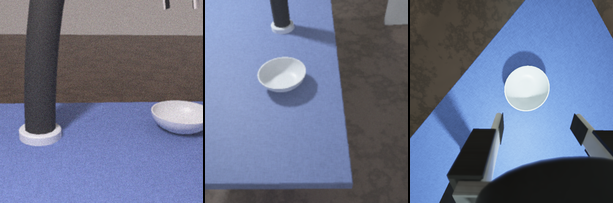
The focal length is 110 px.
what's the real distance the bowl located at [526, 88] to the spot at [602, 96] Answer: 0.305 m
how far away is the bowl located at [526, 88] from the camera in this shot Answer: 0.359 m
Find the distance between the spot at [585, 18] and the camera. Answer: 0.307 m
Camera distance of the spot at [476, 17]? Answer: 0.843 m
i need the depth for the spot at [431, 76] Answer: 0.961 m
